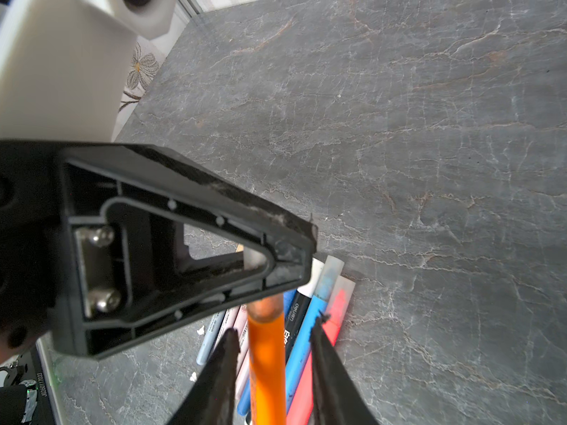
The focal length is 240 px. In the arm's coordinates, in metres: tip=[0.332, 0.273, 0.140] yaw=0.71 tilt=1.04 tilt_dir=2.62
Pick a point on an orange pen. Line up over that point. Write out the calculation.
Orange pen: pixel (267, 365)
Going straight down, the gripper lands at: (270, 343)
Gap right in the picture ≈ -0.001 m
Gap up in the picture ≈ -0.007 m
Picture right, in the arm's axes = (cos(yaw), sin(yaw)) = (cos(0.71), sin(0.71)) = (0.758, 0.652)
Picture up, in the arm's axes = (-sin(yaw), cos(yaw)) = (-0.652, 0.758)
Move = gap right · picture right + gap up · picture up = -0.001 · (0.758, 0.652) + (-0.007) · (-0.652, 0.758) = (0.004, -0.006) m
New position = tip + move = (0.332, 0.273) + (0.004, -0.006) = (0.336, 0.267) m
Length of the move = √(0.004² + (-0.006)²) = 0.007 m
Lined up to begin with (within 0.02 m)? 0.007 < 0.02, so yes
